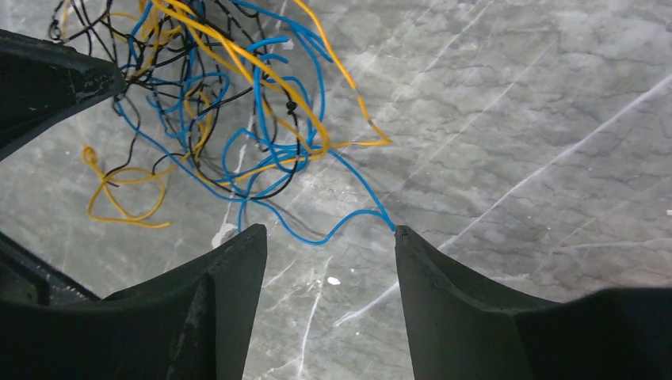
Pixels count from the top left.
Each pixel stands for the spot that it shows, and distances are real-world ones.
distance from the spot at pixel 543,130 to the spot at pixel 549,29: 4.4 centimeters
Euclidean distance the spot at pixel 257,165 to the spot at pixel 286,337: 12.3 centimeters
the spot at pixel 257,165 depth from viewpoint: 21.3 centimeters
the spot at pixel 236,27–the spot at pixel 272,335 distance: 20.3 centimeters
the spot at pixel 286,337 camera range: 24.0 centimeters
camera-to-spot at pixel 549,29 distance: 15.0 centimeters
the spot at pixel 272,335 camera range: 24.4 centimeters
